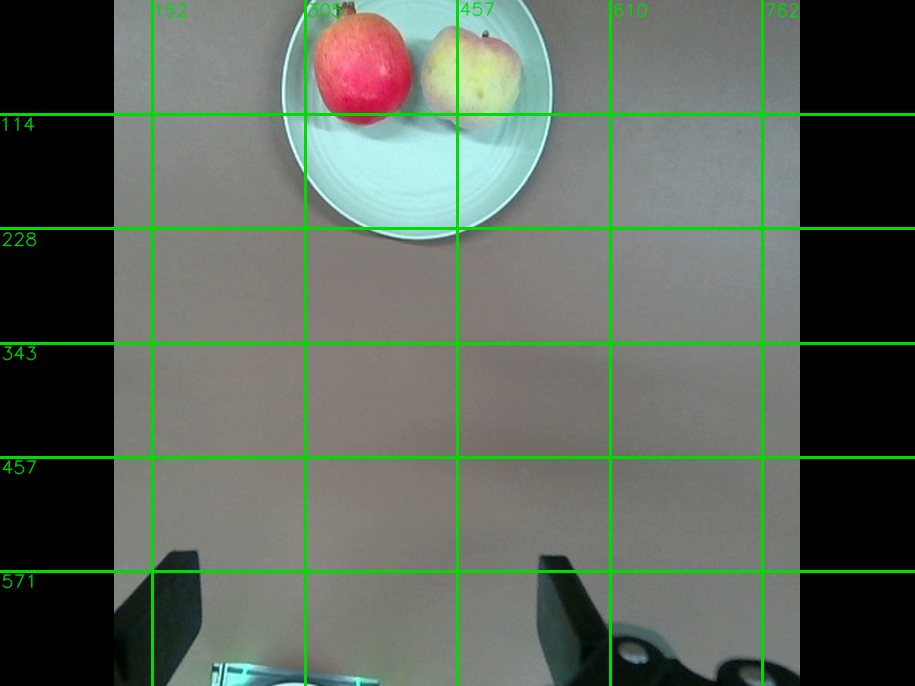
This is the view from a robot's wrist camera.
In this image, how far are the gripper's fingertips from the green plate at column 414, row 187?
The green plate at column 414, row 187 is 0.408 m away.
